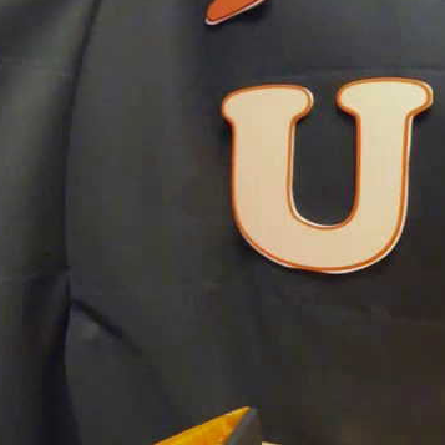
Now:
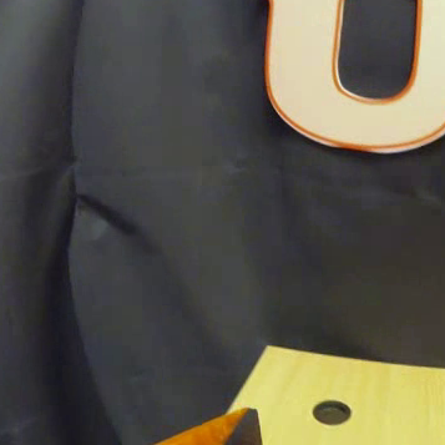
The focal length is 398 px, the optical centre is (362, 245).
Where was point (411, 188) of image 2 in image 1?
[365, 306]
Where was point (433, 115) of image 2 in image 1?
[376, 238]
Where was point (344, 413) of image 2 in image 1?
out of view
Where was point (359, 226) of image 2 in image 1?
[319, 336]
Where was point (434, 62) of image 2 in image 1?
[373, 187]
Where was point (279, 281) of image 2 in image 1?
[252, 383]
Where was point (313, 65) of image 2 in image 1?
[271, 192]
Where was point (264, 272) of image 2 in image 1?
[239, 375]
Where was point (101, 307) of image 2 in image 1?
[94, 396]
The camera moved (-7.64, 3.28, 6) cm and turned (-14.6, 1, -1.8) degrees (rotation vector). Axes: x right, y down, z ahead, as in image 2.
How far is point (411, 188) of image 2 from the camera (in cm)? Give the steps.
In image 1: (365, 306)
Lens distortion: too large to triangulate
Depth by eye ~ 52.7 cm
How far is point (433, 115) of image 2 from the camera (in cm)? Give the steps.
In image 1: (376, 238)
Lens distortion: too large to triangulate
Depth by eye ~ 47.4 cm
